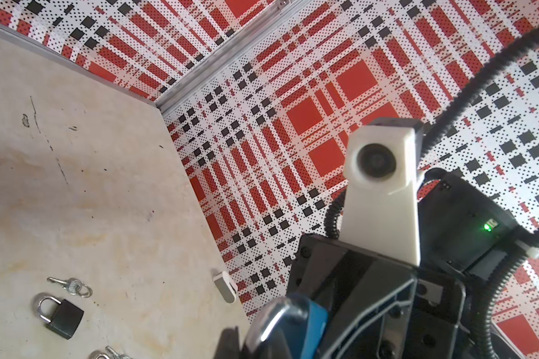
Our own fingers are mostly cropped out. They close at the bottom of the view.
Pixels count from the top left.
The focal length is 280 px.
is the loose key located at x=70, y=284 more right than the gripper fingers no
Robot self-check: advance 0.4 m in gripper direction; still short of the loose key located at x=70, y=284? no
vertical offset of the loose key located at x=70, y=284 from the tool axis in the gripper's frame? down 173 mm
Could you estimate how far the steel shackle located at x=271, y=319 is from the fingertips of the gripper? about 16 mm
